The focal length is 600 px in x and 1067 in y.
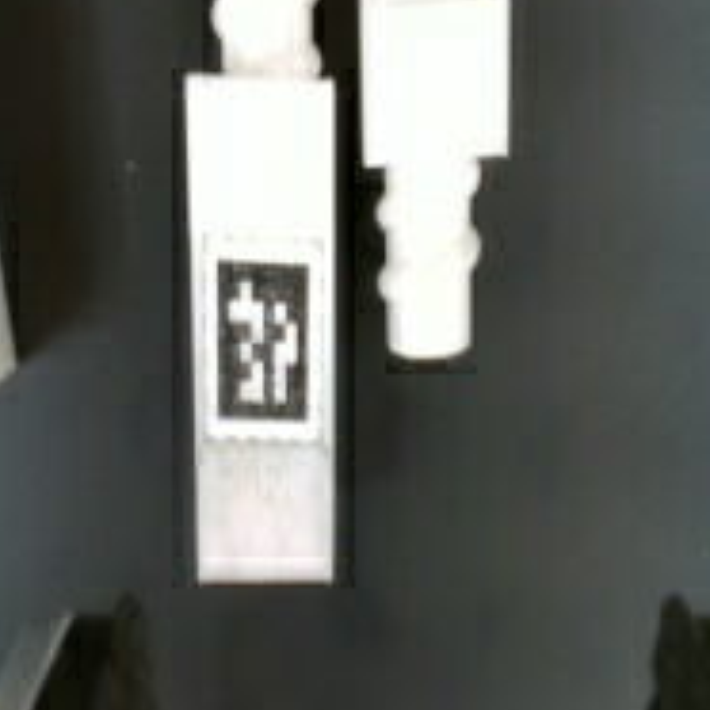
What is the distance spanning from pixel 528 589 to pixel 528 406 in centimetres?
3.1

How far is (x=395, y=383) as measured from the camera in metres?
0.163

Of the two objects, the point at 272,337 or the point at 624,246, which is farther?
the point at 624,246

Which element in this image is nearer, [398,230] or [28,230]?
[398,230]

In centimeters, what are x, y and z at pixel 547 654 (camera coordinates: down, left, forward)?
(4.9, -5.6, 17.5)

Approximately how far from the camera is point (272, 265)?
5.12 inches

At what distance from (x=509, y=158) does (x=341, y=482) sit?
0.218 ft

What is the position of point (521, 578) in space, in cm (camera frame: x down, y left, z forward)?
(3.6, -4.7, 17.2)

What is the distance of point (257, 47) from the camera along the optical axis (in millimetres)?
132

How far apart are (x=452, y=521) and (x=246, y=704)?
0.066 meters

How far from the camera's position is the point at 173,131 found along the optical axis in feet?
0.505

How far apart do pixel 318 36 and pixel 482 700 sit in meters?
0.114

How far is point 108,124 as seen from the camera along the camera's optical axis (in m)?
0.154

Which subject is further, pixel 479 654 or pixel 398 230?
pixel 479 654

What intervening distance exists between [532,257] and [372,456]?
53mm

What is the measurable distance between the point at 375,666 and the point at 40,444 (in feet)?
0.322

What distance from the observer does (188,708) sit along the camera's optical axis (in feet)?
0.572

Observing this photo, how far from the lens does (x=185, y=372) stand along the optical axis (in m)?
0.162

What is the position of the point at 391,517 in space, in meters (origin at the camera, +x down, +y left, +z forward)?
(0.025, -0.010, 0.168)

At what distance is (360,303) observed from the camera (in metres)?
0.161

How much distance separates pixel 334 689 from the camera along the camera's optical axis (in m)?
0.174
